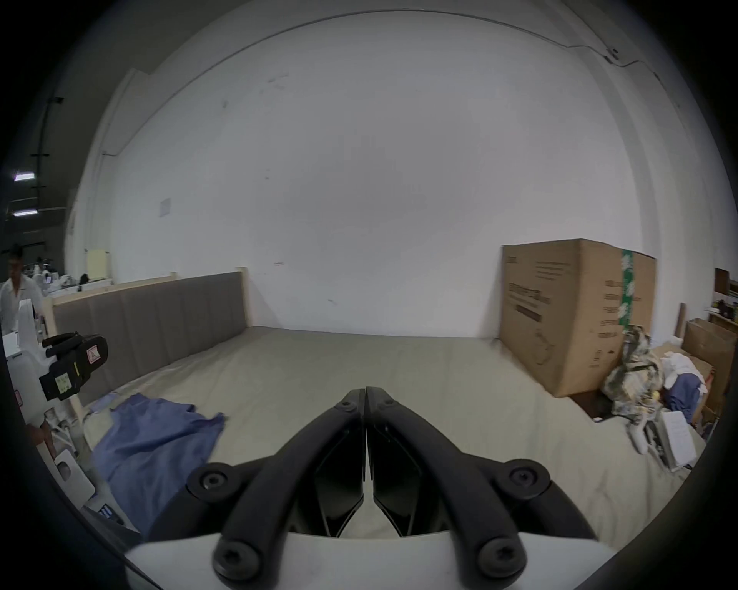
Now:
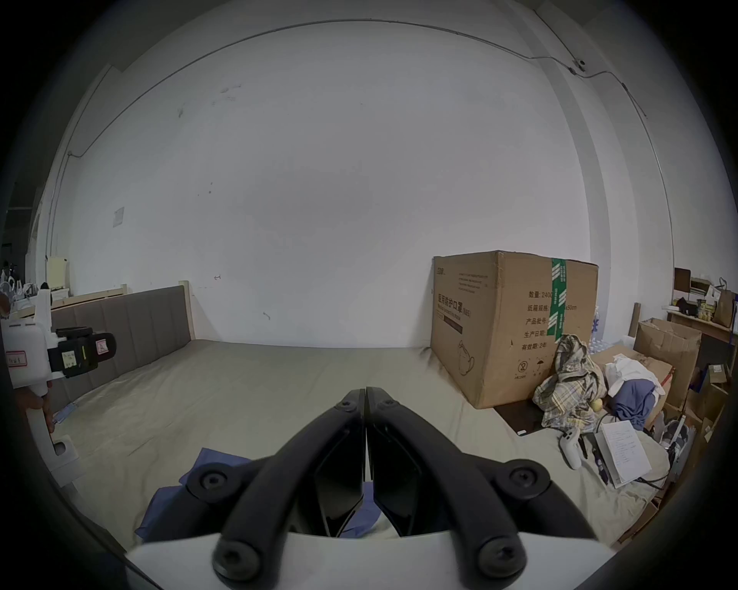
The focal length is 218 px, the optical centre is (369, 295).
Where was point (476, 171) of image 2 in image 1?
[538, 160]
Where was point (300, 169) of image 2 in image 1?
[365, 155]
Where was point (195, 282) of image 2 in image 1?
[253, 268]
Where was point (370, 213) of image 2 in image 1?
[441, 199]
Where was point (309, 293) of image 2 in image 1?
[378, 279]
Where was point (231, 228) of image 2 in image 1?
[294, 214]
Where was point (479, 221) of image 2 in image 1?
[544, 211]
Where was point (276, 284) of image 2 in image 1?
[344, 270]
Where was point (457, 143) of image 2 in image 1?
[517, 131]
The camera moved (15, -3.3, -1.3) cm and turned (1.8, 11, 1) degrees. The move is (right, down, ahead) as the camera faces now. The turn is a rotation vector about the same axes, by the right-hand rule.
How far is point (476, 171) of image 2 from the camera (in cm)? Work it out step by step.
In image 1: (538, 160)
Lens distortion: too large to triangulate
Depth by eye ≈ 105.4 cm
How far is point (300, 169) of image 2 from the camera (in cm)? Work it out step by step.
In image 1: (365, 155)
Lens distortion: too large to triangulate
Depth by eye ≈ 104.4 cm
